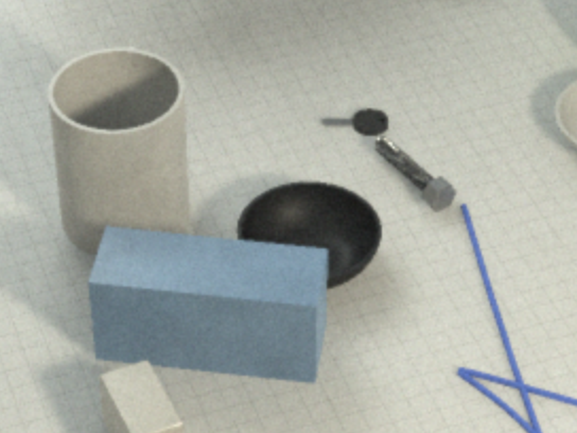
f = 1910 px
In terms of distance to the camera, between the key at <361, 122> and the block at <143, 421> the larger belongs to the key.
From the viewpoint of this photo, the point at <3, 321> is 115.9 cm away.
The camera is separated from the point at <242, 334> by 110.3 cm.
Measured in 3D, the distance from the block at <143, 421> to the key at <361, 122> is 32.8 cm.
